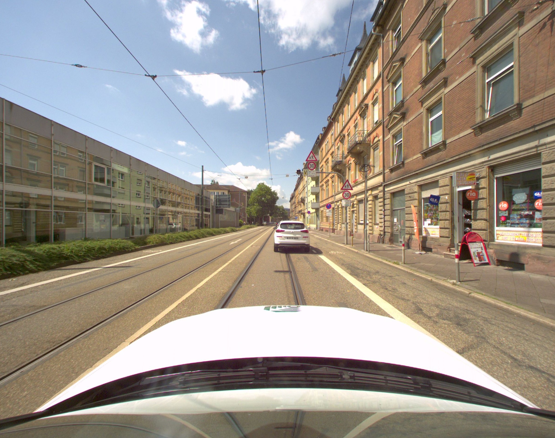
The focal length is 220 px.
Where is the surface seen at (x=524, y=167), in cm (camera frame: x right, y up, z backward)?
(736, 151, -662)

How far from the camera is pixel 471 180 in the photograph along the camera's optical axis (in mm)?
7853

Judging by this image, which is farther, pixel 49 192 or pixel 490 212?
pixel 49 192

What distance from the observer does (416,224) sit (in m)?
10.7

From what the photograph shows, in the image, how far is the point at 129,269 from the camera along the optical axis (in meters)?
7.25

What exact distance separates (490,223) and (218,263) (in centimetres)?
959

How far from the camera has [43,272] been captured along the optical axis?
6.98 meters

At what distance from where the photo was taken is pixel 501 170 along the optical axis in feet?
24.0

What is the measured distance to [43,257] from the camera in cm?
747

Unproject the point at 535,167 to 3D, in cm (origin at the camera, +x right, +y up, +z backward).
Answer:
(739, 146, -637)

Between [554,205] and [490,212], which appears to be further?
[490,212]

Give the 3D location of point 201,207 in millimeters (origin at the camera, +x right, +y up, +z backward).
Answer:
(-12399, 1881, -36639)

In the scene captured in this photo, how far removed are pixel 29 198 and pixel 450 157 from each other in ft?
69.1

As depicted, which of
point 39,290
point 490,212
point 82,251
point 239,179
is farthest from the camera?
point 239,179

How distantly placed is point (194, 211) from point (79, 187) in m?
19.4

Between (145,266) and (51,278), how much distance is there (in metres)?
2.27

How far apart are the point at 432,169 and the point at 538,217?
468cm

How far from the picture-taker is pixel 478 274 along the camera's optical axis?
6.17 meters

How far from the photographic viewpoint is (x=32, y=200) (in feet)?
41.1

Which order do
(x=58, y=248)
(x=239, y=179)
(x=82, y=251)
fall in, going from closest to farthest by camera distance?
(x=58, y=248) → (x=82, y=251) → (x=239, y=179)

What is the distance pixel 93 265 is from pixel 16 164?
801 centimetres

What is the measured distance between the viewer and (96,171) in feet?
55.8
